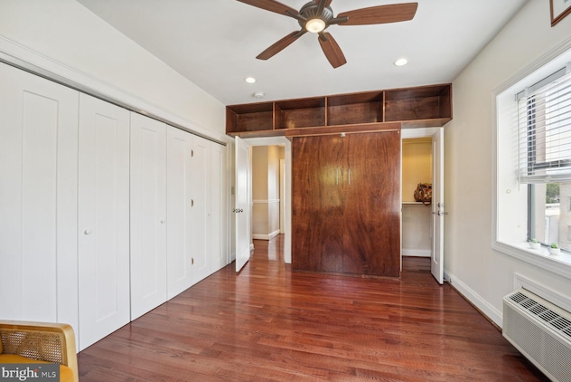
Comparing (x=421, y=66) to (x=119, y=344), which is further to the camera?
(x=421, y=66)

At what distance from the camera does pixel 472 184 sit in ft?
8.39

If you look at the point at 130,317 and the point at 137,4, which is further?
the point at 130,317

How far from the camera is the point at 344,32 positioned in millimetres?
2108

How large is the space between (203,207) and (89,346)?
1.81 meters

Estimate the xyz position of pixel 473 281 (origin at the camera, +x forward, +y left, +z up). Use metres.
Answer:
(2.55, -1.99, -0.96)

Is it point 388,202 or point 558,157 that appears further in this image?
point 388,202

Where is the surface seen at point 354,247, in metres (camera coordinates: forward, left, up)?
(3.50, -1.00, -0.82)

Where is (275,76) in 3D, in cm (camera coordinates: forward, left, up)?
(295, 13, 140)

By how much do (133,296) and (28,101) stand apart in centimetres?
172

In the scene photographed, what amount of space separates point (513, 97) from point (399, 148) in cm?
133

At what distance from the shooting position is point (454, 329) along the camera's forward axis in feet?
6.79

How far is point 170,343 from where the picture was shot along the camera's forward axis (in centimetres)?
193

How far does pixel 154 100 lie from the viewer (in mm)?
2464

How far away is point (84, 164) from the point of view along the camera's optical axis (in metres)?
1.84

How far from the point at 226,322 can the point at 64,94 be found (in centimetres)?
220

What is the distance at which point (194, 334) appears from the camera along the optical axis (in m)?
2.04

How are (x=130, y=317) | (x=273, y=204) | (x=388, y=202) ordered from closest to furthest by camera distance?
1. (x=130, y=317)
2. (x=388, y=202)
3. (x=273, y=204)

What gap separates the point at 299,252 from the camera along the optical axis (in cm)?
372

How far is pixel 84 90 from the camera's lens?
6.08 ft

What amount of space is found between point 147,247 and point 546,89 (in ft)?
12.0

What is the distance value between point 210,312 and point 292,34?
2.57 m

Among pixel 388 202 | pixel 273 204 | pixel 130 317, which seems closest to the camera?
pixel 130 317
